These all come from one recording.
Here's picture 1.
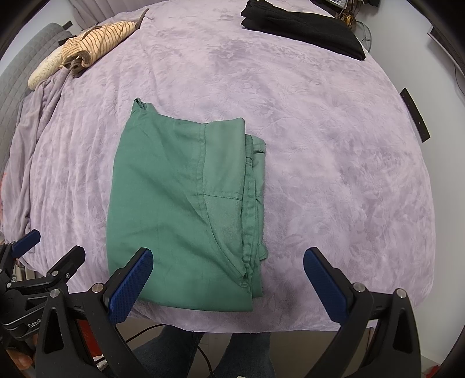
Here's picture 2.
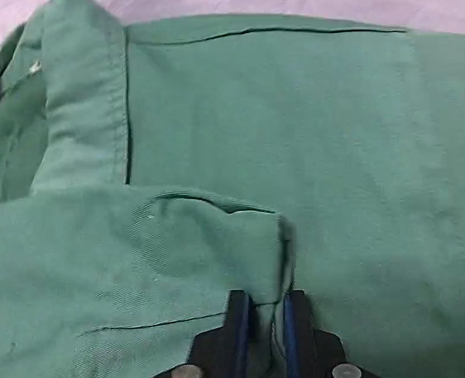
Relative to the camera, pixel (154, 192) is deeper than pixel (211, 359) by 5.5 centimeters.
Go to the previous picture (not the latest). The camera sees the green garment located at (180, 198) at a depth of 24.4 centimeters.
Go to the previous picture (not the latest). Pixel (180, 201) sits 24.5 centimeters from the camera.
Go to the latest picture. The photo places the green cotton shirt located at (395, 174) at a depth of 11.8 centimeters.
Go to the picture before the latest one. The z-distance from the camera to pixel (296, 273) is 24.3 centimeters.
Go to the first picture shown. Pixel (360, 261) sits 23.0 centimeters from the camera.
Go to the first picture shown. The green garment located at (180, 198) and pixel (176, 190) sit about 1.3 centimeters from each other.
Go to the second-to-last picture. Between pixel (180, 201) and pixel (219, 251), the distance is 8.9 centimeters.
